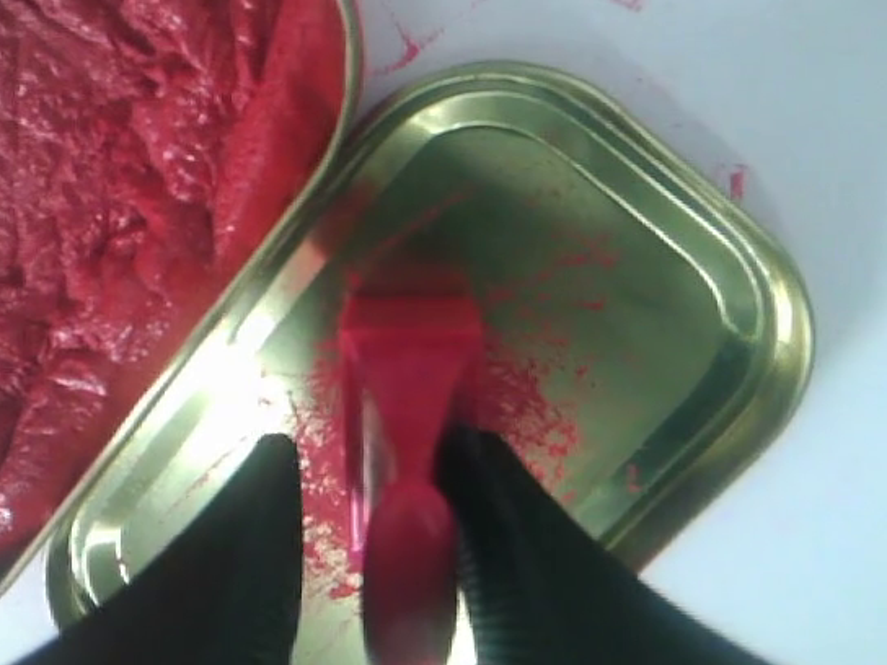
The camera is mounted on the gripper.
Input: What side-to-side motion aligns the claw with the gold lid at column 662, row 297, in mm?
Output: 48 right
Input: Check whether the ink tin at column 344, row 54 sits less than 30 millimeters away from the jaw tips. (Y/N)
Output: N
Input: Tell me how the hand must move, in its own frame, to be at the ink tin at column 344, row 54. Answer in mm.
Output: 5 left; 61 up; 16 forward
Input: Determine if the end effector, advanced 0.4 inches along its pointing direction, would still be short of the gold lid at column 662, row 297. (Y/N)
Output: Y
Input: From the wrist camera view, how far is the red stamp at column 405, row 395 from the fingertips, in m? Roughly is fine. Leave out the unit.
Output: 0.02
